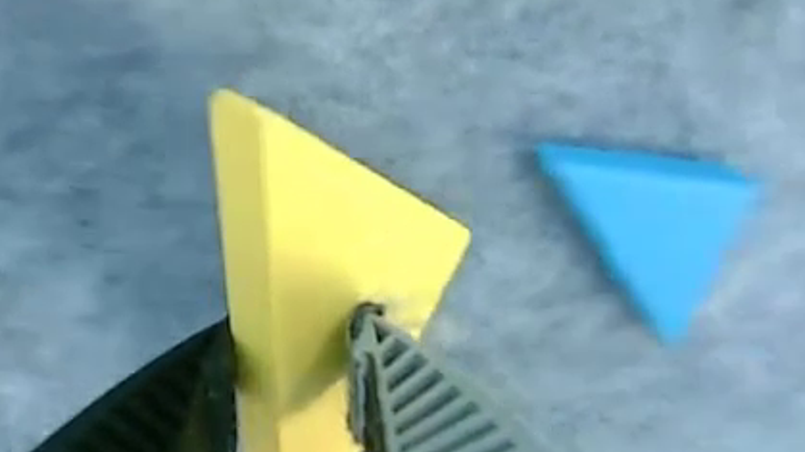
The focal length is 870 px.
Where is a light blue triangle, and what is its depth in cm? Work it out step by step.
Position in the image: (652, 227)
Opposite edges: (536, 165), (720, 264)
Size in pixels = √((720 - 536)² + (264 - 165)²) = 209 px
Physical size ≈ 3.4 cm
Distance from the camera = focal length · physical size / size in pixels = 870 · 3.4 / 209 = 14.2 cm
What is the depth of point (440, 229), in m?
0.141
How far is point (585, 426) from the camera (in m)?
0.168
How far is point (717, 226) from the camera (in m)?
0.137
